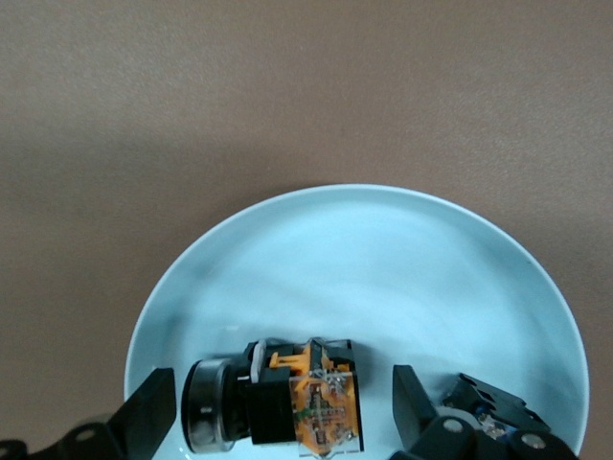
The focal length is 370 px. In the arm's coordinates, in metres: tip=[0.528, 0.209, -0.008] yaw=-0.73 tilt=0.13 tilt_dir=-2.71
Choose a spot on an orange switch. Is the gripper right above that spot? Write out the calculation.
Orange switch: pixel (288, 395)
Where the gripper would land: (286, 374)
Gap right in the picture: about 0.004 m
Gap up in the picture: about 0.010 m (as if seen from straight overhead; perspective puts the point's pixel below the landing spot)
Picture right, in the arm's axes = (cos(yaw), sin(yaw)) = (cos(-0.73), sin(-0.73)) = (0.745, -0.667)
Picture up, in the arm's axes = (-sin(yaw), cos(yaw)) = (0.667, 0.745)
Move = gap right * picture right + gap up * picture up = 0.004 * (0.745, -0.667) + 0.010 * (0.667, 0.745) = (0.010, 0.005) m
Goal = tip + move = (0.528, 0.209) + (0.010, 0.005) = (0.538, 0.214) m
Distance to move = sqrt(0.010^2 + 0.005^2) = 0.011 m
Lined up (within 0.02 m)? 0.011 < 0.02, so yes
